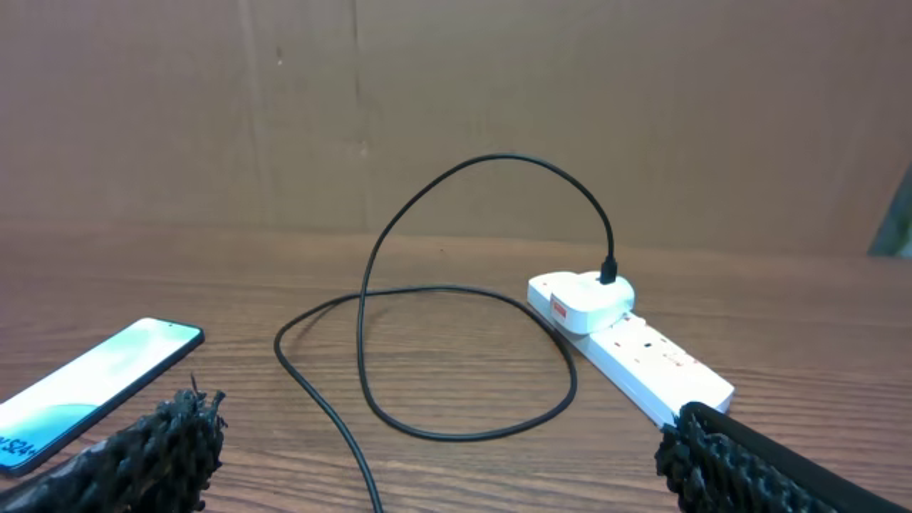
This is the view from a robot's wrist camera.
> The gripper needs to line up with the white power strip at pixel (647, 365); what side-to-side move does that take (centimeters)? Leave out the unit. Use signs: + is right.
14.9
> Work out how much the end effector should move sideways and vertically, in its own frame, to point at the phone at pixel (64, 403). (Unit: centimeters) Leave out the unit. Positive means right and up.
-28.5, -16.8
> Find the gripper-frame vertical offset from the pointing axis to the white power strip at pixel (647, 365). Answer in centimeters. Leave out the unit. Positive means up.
-15.4
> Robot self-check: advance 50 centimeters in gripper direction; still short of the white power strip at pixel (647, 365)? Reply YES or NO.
NO
